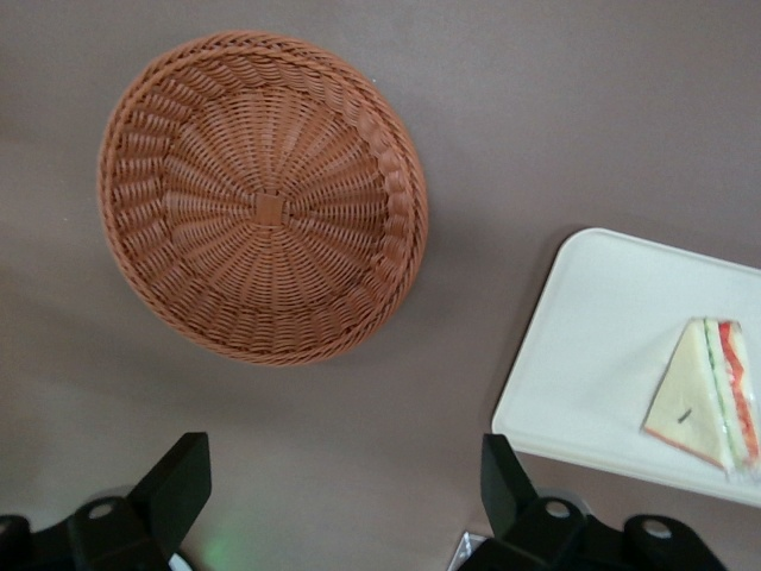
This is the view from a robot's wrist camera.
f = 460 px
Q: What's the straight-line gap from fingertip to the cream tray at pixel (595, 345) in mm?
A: 405 millimetres.
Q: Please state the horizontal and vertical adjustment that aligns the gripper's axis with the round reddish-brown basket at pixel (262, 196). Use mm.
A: 103 millimetres left, 95 millimetres up.
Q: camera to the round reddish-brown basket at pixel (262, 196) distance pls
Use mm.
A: 441 millimetres.
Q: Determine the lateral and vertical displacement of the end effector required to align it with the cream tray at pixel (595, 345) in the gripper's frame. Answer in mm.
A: 240 millimetres right, 59 millimetres down.
